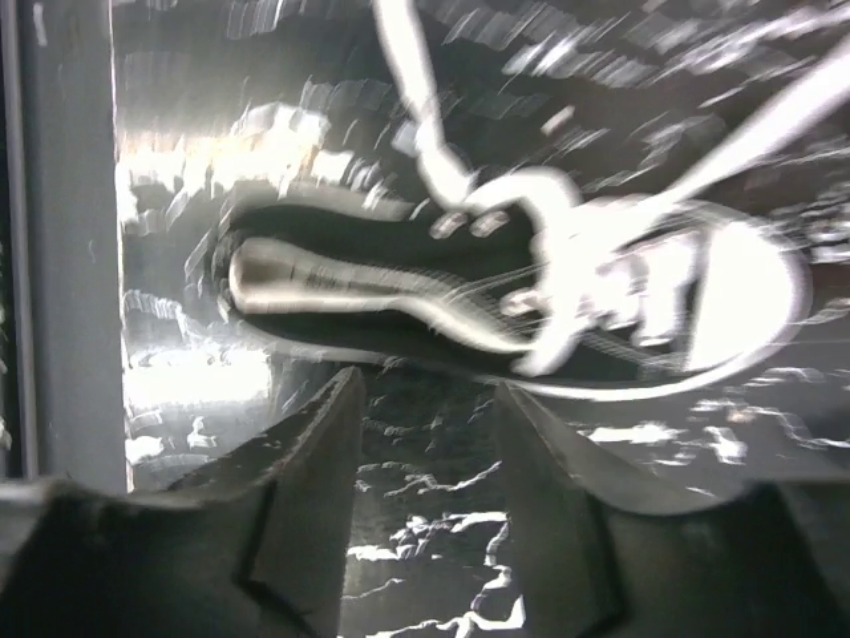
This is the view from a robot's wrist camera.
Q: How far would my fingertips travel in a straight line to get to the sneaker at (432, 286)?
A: 4.6 centimetres
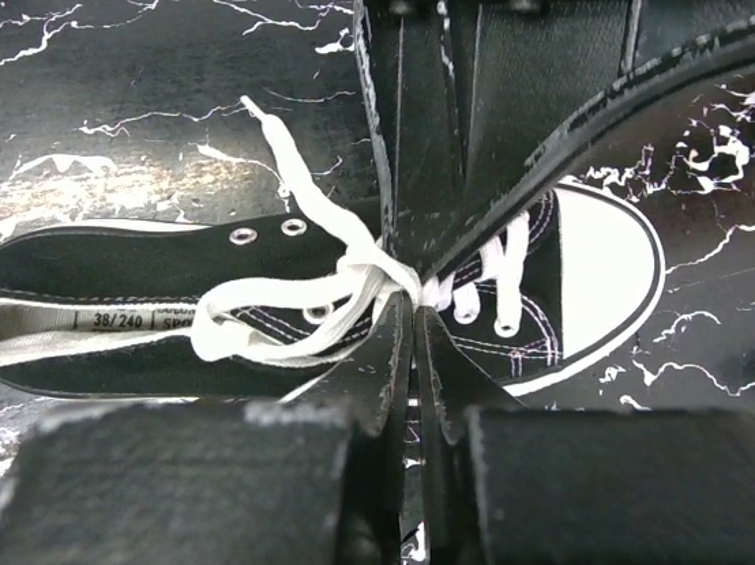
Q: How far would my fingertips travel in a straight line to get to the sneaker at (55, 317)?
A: 10.0 centimetres
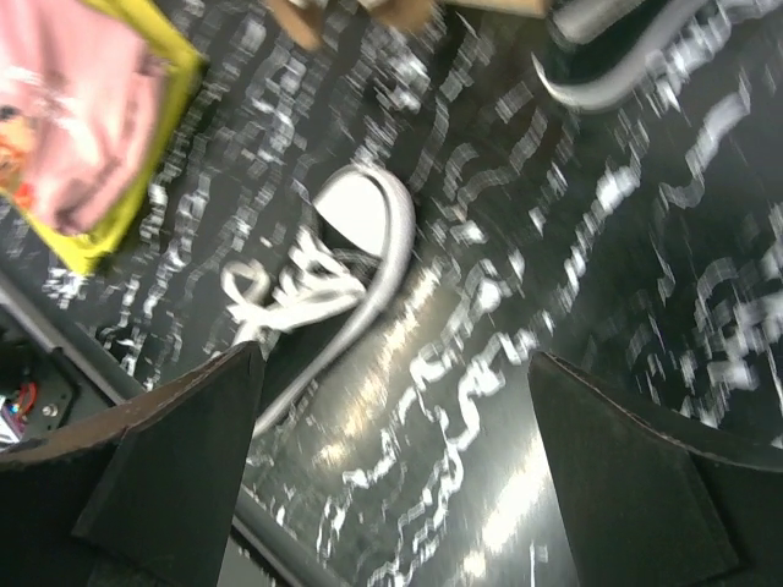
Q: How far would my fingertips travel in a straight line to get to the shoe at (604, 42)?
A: 24.5 centimetres
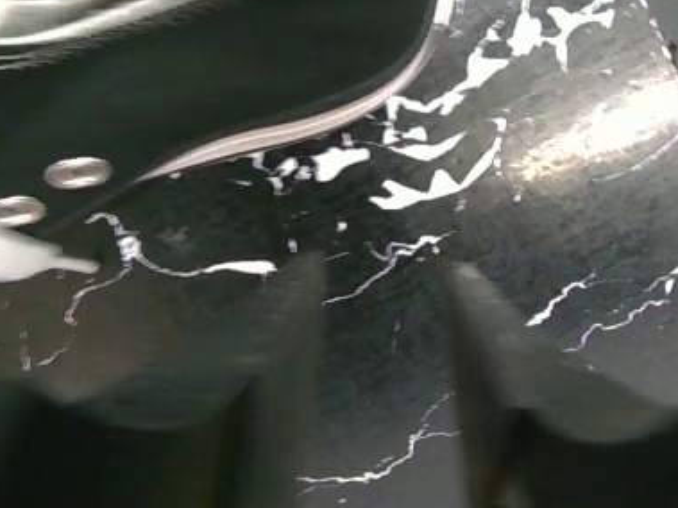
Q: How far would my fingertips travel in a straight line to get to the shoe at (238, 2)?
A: 6.4 centimetres
